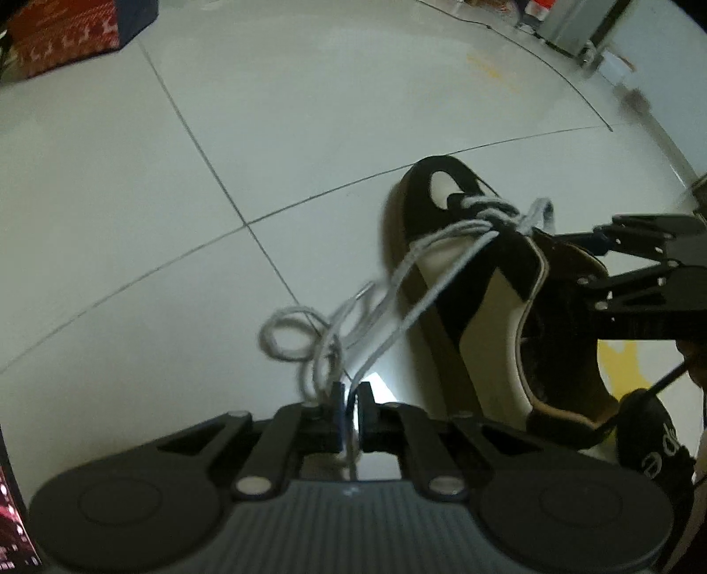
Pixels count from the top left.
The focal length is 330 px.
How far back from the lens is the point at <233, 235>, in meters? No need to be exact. Estimated at 0.22m.
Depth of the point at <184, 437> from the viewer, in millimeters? About 74mm from the camera.
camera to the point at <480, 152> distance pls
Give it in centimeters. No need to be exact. 34cm.
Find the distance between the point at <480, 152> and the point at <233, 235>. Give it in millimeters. I'd say 301mm.
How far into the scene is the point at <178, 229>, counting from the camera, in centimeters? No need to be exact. Maybe 21cm.
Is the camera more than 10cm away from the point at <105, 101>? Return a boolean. true
